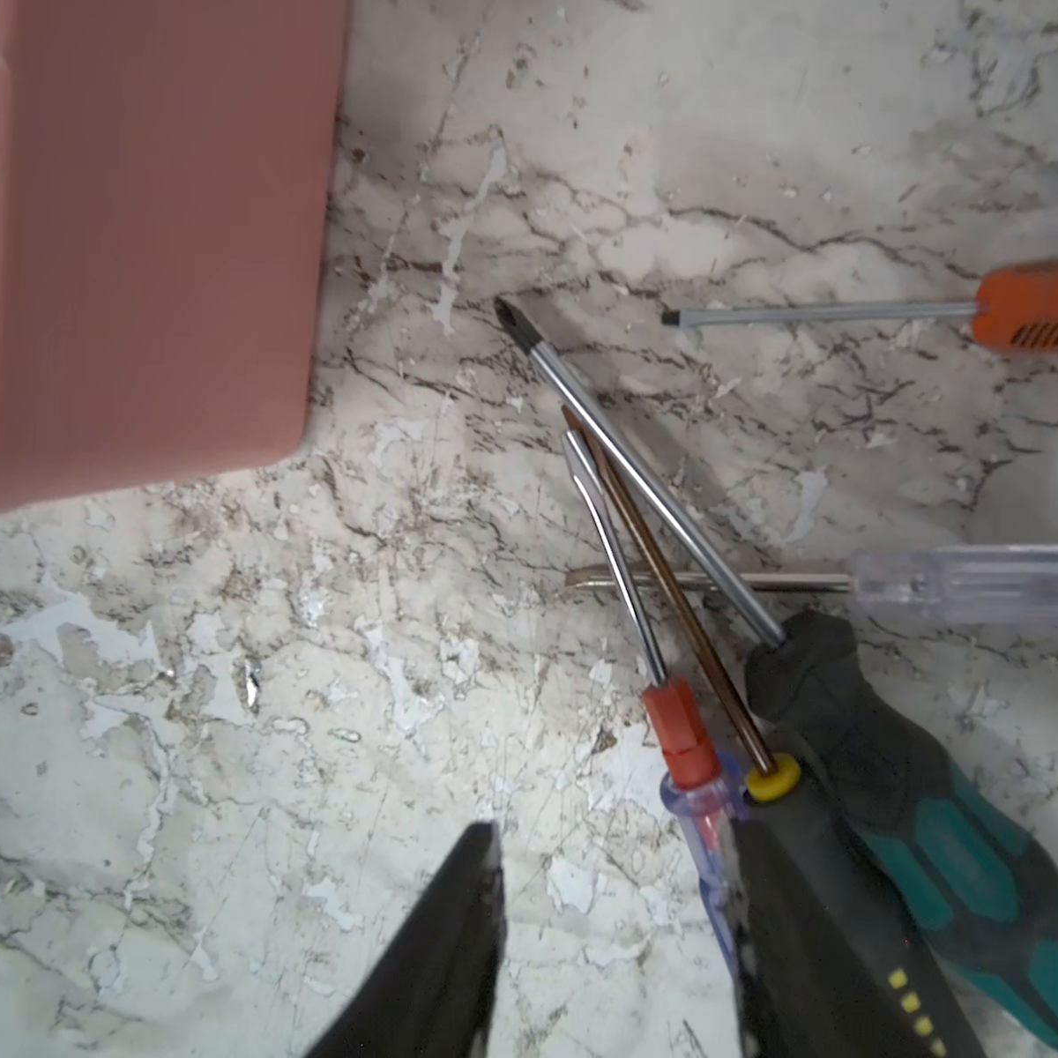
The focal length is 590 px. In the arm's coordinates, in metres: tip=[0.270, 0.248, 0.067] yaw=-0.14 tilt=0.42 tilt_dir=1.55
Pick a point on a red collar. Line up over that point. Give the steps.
Red collar: at (696, 769)
Spot straight below the gripper: (614, 724)
Gap right in the picture: about 0.020 m
Gap up in the picture: about -0.004 m
Picture right, in the arm's axes = (cos(yaw), sin(yaw)) = (cos(-0.14), sin(-0.14)) = (0.990, -0.140)
Picture up, in the arm's axes = (-sin(yaw), cos(yaw)) = (0.140, 0.990)
Move = gap right * picture right + gap up * picture up = 0.020 * (0.990, -0.140) + (-0.004) * (0.140, 0.990) = (0.019, -0.007) m
Target = tip + move = (0.270, 0.248) + (0.019, -0.007) = (0.289, 0.241) m
Distance to move = sqrt(0.019^2 + (-0.007)^2) = 0.02025 m
Lined up before the move (within 0.02 m)? 0.02025 >= 0.02, so no
